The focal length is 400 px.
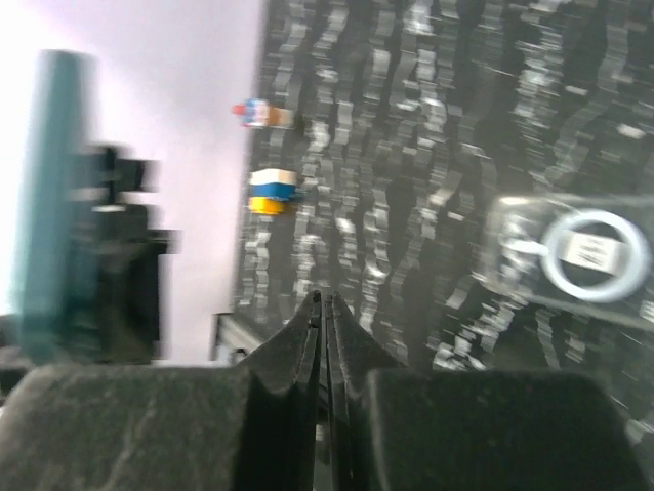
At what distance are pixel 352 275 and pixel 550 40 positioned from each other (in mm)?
285

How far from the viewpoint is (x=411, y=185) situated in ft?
1.300

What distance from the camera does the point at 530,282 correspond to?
0.291m

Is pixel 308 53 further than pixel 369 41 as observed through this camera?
Yes

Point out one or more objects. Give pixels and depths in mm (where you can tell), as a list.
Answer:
- case (574, 256): 268 mm
- phone (50, 205)

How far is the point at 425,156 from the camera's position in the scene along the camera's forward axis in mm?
382

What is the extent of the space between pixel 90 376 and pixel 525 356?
31.3cm

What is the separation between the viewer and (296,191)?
22.77 inches

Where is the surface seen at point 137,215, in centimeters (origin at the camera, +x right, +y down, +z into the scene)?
(-10.9, -1.7, 23.1)

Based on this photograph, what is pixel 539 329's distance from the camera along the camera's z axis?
28.3 cm

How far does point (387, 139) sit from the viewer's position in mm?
429

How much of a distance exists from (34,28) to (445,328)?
69.6 centimetres

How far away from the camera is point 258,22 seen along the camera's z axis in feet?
2.442

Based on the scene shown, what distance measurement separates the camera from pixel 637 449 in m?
0.232

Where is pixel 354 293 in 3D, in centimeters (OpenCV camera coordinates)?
(3.1, 5.5, 45.7)

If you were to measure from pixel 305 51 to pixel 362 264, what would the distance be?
341mm

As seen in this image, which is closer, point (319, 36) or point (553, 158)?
point (553, 158)
